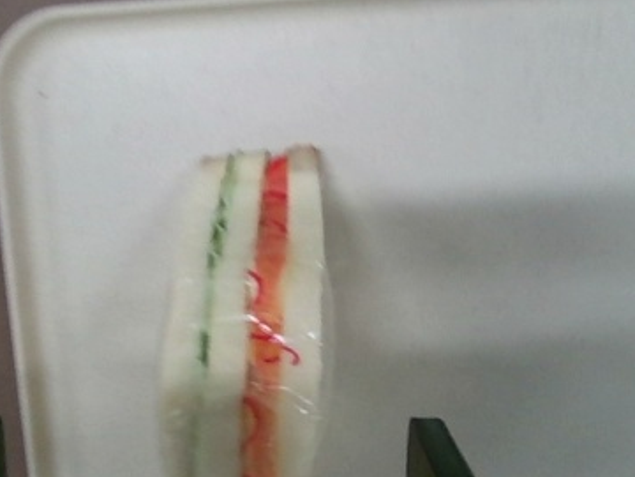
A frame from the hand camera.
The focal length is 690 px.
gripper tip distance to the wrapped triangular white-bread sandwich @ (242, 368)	3 centimeters.
